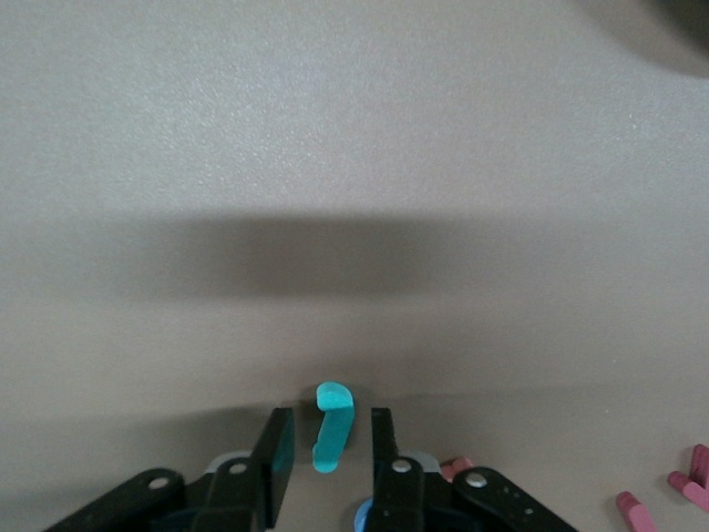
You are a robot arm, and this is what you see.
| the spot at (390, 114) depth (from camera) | 146 mm |
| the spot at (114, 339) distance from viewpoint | 148 mm |
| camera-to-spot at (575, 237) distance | 164 mm |
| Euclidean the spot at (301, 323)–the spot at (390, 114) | 79 mm |
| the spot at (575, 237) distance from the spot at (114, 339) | 173 mm |
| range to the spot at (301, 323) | 156 mm |
